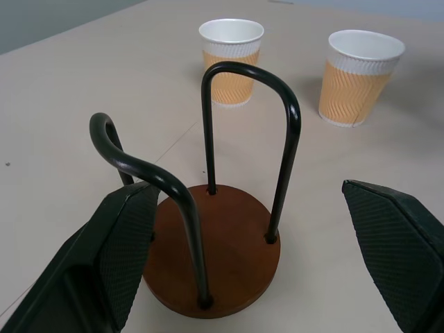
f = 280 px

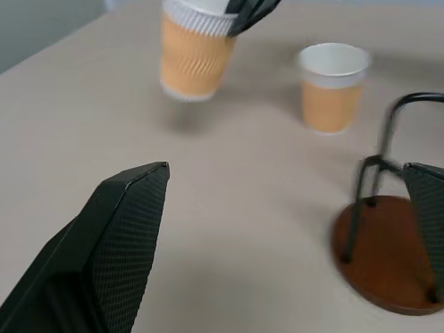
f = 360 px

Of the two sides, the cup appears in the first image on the right.
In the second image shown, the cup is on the right.
